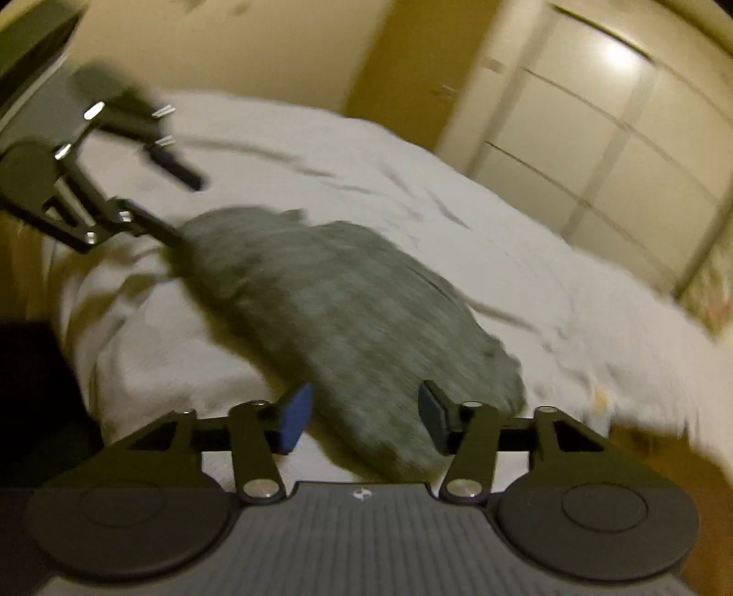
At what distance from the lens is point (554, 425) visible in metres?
0.08

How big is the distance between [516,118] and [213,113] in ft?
5.75

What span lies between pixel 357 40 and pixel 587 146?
5.367 feet

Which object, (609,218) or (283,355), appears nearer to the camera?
(283,355)

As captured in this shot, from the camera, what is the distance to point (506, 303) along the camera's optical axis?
450mm

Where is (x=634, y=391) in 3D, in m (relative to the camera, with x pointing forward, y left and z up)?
(0.342, -0.365, -0.111)

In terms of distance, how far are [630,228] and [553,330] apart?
176.9cm

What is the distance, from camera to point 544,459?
61 millimetres

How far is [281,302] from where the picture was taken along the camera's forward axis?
203 millimetres

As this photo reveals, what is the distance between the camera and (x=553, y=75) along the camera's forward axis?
1.45 metres

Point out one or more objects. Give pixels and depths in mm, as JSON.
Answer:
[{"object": "wooden door", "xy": [412, 74], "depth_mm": 1843}, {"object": "brown garment", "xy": [642, 449], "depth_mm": 237}]

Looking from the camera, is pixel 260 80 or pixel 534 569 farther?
pixel 260 80

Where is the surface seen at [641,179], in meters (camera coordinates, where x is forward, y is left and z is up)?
(1.392, -1.627, 0.759)

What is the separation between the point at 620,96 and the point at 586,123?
0.32 m

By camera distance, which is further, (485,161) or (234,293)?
(485,161)

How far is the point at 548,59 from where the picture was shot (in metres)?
1.41

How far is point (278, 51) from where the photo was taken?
4.916ft

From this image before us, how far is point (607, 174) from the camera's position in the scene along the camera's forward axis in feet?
4.96
